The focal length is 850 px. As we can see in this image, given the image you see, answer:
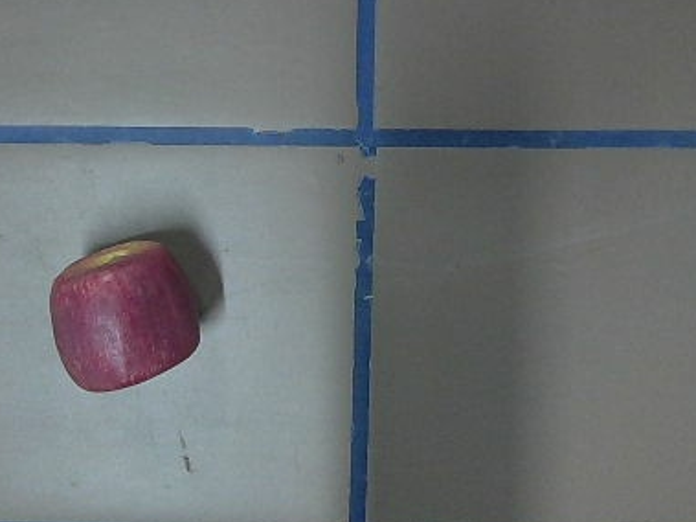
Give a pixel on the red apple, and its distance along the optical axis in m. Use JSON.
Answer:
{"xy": [123, 320], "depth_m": 0.434}

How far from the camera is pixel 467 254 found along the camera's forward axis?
491 mm

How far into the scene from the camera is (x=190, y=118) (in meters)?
0.47

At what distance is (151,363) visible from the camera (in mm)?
443

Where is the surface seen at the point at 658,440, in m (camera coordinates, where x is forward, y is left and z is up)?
(0.518, -0.181, -0.105)

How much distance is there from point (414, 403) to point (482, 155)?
0.489ft

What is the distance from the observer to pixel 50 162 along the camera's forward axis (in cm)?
46.9

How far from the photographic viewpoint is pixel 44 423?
0.50 meters

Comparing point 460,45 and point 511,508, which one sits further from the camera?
point 511,508

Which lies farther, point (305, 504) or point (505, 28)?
point (305, 504)

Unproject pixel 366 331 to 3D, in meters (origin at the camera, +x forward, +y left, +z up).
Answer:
(0.497, -0.010, -0.041)

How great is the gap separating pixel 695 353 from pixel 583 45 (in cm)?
18.9

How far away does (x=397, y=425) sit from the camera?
1.669 ft

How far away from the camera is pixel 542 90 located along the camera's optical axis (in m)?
0.47

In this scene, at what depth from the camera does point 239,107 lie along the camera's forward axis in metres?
0.47

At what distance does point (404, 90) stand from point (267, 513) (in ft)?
0.86

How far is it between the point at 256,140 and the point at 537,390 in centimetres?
21.8
